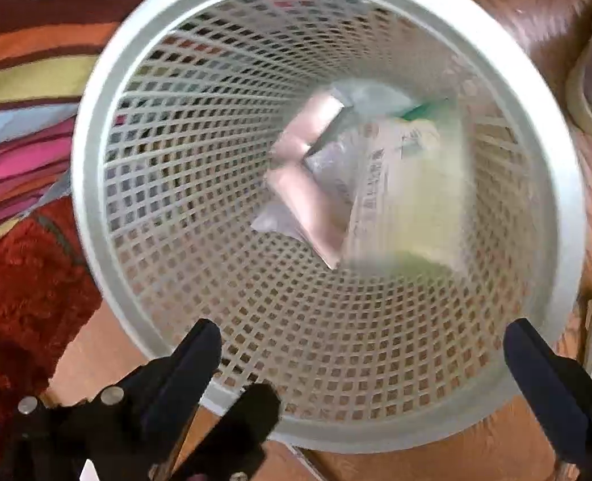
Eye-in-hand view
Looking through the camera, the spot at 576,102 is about two hundred fourteen millimetres away.
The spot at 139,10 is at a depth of one hundred nine millimetres.
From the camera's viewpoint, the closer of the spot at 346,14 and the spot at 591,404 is the spot at 591,404.
